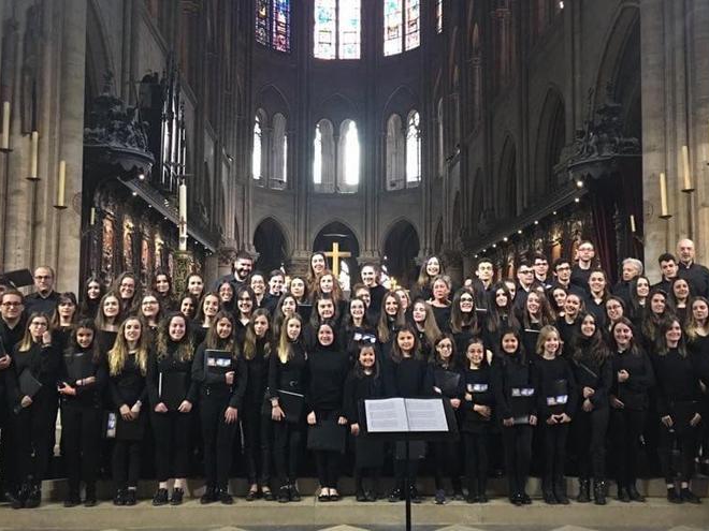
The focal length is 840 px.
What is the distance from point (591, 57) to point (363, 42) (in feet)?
94.1

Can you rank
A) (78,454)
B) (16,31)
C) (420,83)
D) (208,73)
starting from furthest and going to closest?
(420,83), (208,73), (16,31), (78,454)

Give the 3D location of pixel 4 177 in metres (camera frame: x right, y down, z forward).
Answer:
(-4.56, -1.15, 11.07)

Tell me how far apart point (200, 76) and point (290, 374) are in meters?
22.9

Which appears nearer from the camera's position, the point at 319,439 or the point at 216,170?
the point at 319,439

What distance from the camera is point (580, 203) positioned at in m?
18.4

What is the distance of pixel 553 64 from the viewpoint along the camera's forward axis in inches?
884

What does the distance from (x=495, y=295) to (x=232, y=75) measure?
2983 cm

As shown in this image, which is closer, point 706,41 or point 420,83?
point 706,41

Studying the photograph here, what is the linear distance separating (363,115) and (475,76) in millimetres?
13269

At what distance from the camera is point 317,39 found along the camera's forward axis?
46.7 m

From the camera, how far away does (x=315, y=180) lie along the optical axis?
45.7 meters

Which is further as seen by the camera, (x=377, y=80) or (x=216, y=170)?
(x=377, y=80)

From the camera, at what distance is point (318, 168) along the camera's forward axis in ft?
151

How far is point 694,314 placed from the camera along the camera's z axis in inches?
295

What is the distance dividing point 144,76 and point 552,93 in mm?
10953

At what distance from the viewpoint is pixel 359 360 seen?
7.37 meters

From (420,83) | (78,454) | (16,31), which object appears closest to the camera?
(78,454)

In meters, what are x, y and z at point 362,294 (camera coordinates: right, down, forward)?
(0.08, 0.29, 8.41)

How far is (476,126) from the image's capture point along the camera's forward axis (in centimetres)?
3278

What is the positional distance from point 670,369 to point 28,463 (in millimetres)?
5543

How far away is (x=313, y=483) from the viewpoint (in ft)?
25.3

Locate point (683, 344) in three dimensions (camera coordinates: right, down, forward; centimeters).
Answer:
(292, 70, 743)
